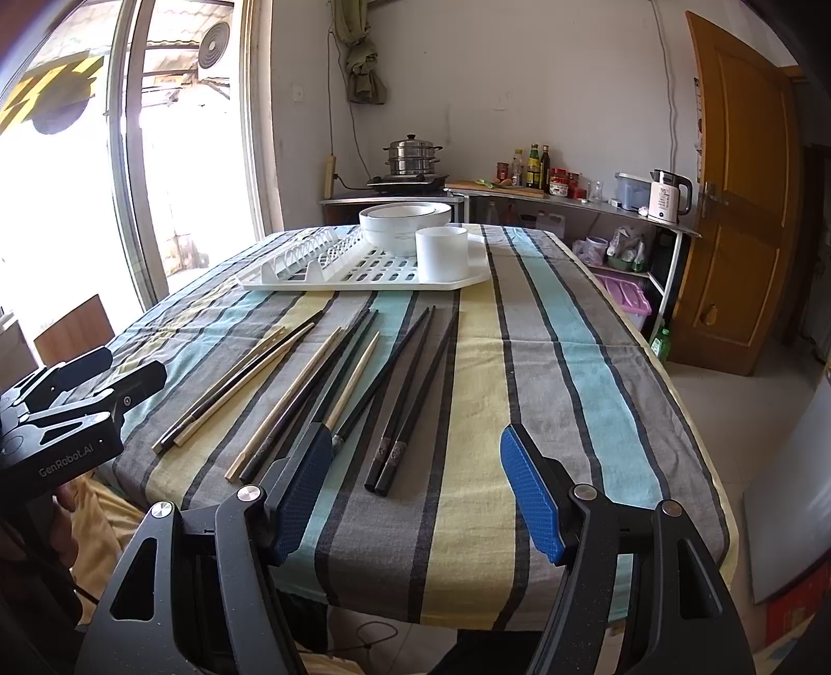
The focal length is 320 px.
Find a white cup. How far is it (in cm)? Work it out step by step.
Location: (440, 247)
Opposite edges: (417, 256), (467, 253)
Span in the image = sqrt((467 - 417)^2 + (256 - 253)^2) = 50 px
Real span: about 6.4 cm
Depth = focal length * real span / span in the image = 320 * 6.4 / 50 = 41.0 cm
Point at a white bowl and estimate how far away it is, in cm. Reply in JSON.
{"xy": [388, 226], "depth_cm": 45.7}
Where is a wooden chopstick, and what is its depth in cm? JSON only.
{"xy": [232, 474], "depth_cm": 17.4}
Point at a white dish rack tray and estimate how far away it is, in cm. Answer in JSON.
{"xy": [321, 270], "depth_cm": 41.8}
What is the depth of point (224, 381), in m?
0.255
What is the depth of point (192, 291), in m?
0.480
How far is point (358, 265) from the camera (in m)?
0.499
